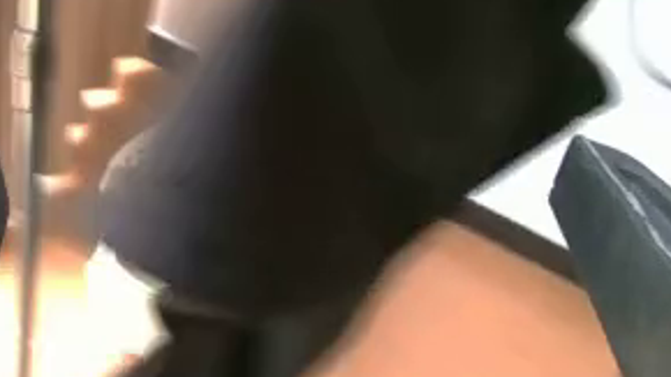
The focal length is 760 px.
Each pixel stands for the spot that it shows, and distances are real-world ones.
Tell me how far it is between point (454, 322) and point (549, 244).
0.34 meters.
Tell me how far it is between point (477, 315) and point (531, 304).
0.16 meters.
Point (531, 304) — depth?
1.85 meters.
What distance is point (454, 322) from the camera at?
1.73 meters.
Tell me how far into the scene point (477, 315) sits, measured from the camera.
1.77 meters.
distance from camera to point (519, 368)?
1.70 meters.
